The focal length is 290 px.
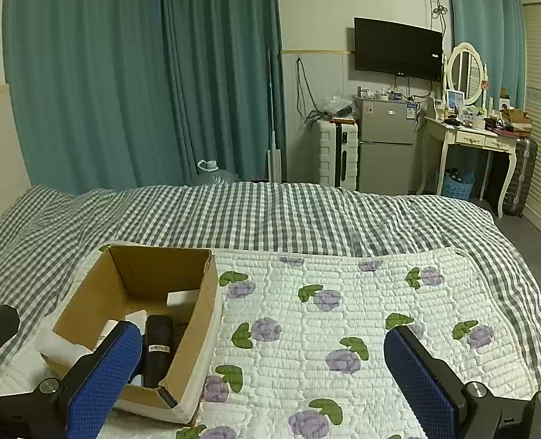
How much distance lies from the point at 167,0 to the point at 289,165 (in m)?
1.792

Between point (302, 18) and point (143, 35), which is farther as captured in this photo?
point (302, 18)

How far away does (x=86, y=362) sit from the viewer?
7.0 centimetres

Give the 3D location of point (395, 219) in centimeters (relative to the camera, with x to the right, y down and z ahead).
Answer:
(28.3, -0.4, 62.0)

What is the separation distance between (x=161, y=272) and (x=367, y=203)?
0.495 metres

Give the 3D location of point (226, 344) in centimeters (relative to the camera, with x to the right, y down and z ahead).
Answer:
(-6.2, 17.8, 38.8)

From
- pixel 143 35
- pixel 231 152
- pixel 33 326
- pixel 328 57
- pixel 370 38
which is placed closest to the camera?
pixel 33 326

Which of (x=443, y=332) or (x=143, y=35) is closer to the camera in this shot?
(x=443, y=332)

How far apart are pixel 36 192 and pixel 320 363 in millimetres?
1068

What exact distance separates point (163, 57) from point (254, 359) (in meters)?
2.389

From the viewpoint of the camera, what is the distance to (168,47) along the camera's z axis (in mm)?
1977

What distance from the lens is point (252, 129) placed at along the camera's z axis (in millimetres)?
2356

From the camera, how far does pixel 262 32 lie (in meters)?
1.965

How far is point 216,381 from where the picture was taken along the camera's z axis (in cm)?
33.5

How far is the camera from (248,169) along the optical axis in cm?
248.8

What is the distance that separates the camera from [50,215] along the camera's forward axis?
0.698 meters

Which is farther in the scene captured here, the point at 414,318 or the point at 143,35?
the point at 143,35

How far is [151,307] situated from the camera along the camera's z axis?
1.437ft

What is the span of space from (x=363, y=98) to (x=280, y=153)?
84.7 centimetres

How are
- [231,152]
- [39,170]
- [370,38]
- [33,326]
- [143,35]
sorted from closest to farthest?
[33,326]
[39,170]
[143,35]
[370,38]
[231,152]

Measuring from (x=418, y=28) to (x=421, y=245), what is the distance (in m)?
2.096

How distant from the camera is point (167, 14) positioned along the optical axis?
6.032 ft

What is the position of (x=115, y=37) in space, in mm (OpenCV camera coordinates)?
(-914, -1120, 1320)
